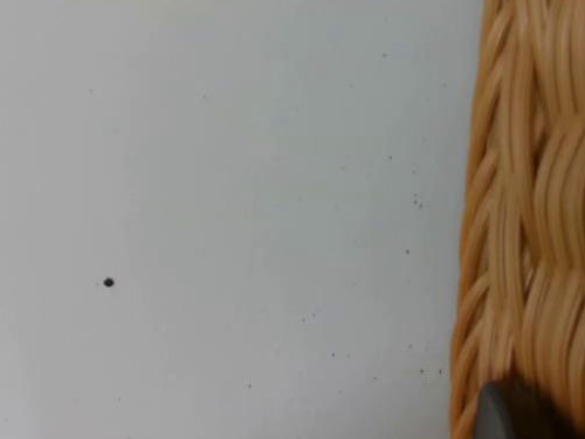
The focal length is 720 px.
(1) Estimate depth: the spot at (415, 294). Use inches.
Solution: 8.2 in or so.
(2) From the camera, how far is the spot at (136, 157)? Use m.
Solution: That's 0.171 m.
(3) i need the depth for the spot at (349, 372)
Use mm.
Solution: It's roughly 199 mm from the lens.
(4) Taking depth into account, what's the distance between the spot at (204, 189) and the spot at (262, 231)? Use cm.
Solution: My estimate is 1.9 cm.
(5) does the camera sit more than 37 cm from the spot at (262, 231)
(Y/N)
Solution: N
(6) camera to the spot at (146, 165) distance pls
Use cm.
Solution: Looks like 17.2 cm.
